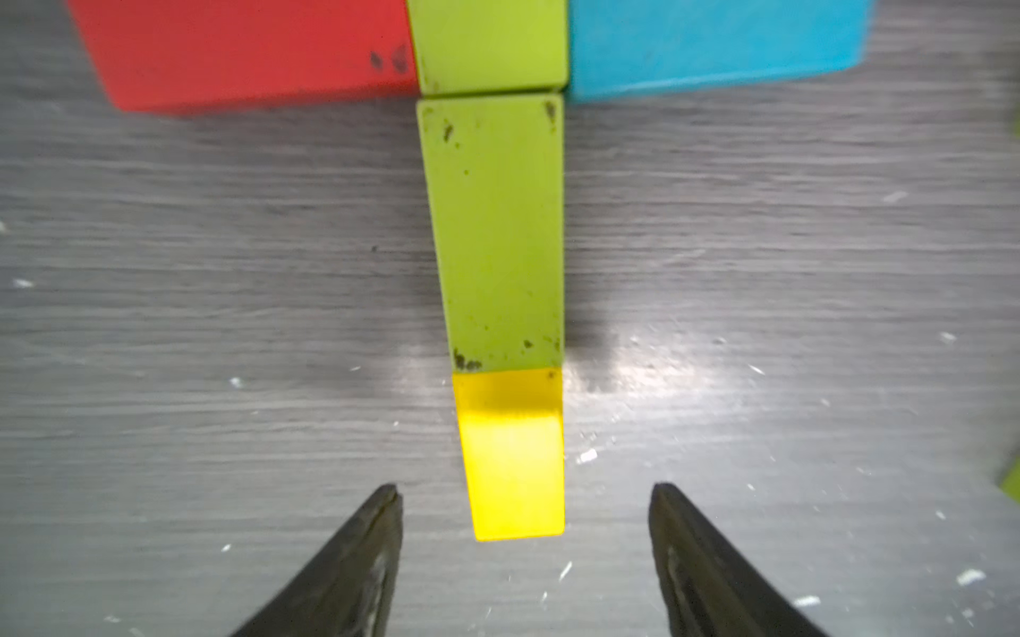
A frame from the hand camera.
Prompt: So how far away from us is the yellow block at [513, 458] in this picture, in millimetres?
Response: 103

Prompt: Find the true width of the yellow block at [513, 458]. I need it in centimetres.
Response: 2.9

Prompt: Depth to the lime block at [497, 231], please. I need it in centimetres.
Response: 8.2

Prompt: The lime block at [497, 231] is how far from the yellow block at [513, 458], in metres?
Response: 0.061

